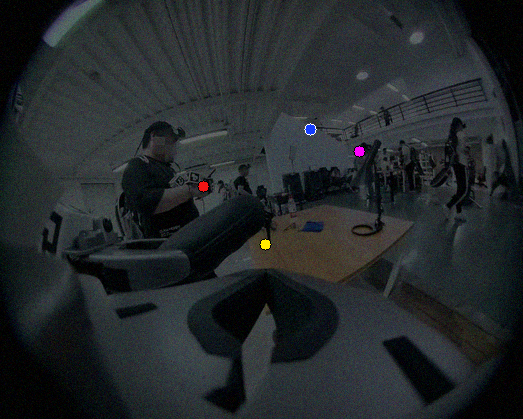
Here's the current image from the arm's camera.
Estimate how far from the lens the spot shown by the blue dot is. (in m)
It's about 4.30 metres away.

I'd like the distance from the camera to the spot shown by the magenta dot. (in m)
Depth: 2.75 metres.

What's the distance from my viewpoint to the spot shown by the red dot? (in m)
It's about 0.67 metres away.

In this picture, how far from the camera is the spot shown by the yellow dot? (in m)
About 0.77 metres from the camera.

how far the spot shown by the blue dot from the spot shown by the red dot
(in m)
It comes to 5.22 metres.

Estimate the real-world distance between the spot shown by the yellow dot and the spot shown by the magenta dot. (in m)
Approximately 3.76 metres.

